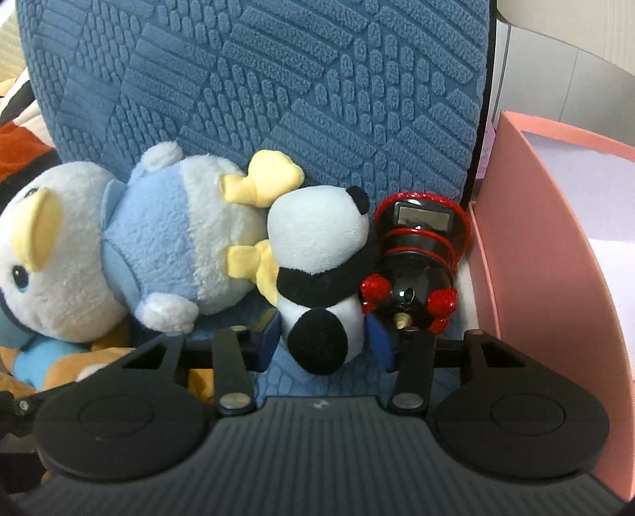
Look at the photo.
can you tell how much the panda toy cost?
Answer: no, there's no way to tell its price from the photo.
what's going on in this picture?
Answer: a dark gripper is in front of a blue textured surface with a penguin-like plush, a panda plush and a shiny black and red item on it, next to a pink box.
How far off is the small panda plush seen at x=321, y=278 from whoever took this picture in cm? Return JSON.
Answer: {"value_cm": 14.1}
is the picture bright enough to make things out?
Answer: yes, it's well lit and the things in the middle are easy to see.
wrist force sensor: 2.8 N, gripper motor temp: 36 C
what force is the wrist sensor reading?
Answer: 2.8 N
